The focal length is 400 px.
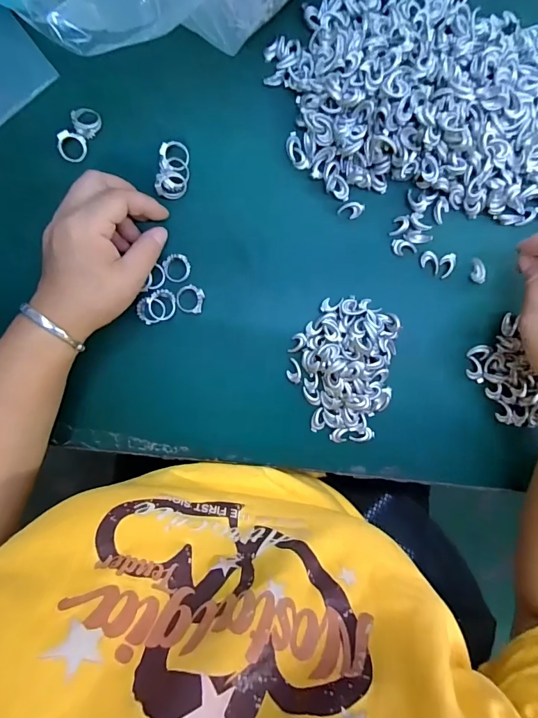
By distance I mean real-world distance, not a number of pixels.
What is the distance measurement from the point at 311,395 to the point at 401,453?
9.2 centimetres

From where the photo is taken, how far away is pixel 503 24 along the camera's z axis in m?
0.308

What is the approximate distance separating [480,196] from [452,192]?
0.068ft

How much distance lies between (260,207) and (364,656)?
0.302m

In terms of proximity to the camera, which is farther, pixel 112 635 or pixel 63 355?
pixel 63 355

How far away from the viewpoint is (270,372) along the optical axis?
1.105 feet

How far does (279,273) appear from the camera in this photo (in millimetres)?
333

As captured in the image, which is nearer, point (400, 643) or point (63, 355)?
point (400, 643)

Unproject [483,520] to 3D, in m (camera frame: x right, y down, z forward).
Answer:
(0.254, 0.191, 0.478)

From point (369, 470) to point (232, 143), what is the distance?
0.291 meters

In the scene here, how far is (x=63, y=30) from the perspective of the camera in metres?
0.199

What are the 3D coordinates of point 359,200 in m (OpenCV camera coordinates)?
(0.073, -0.127, 0.325)

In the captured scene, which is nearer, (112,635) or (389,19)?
(112,635)

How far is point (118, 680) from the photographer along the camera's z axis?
15.9 cm

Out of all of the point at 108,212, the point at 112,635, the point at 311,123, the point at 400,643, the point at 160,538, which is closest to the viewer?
the point at 112,635

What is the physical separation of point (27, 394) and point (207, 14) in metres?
0.291

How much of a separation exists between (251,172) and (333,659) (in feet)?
1.065

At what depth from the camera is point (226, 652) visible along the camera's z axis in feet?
0.547

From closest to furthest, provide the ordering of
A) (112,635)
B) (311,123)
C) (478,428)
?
(112,635) → (311,123) → (478,428)

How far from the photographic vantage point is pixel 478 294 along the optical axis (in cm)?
32.9

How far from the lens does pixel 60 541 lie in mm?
208

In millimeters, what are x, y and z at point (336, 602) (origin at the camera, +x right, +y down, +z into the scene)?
(35, 127, 211)

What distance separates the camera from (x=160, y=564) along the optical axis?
210 mm
